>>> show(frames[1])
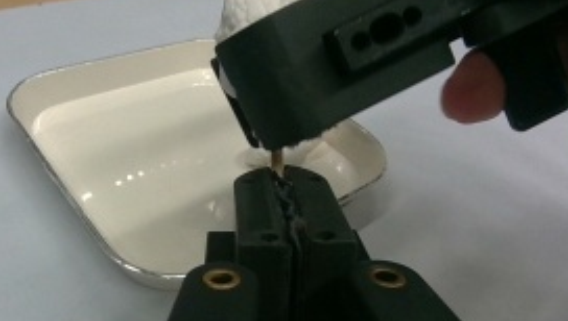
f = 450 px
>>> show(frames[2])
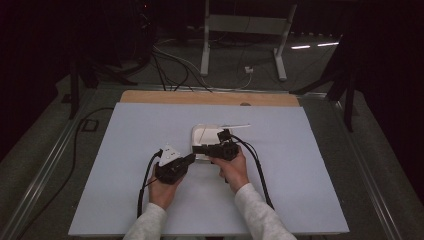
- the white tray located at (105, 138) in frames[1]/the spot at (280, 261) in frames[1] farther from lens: The white tray located at (105, 138) in frames[1]
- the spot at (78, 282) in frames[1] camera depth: 0.16 meters
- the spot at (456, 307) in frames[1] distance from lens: 0.20 meters
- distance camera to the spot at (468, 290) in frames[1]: 0.21 meters
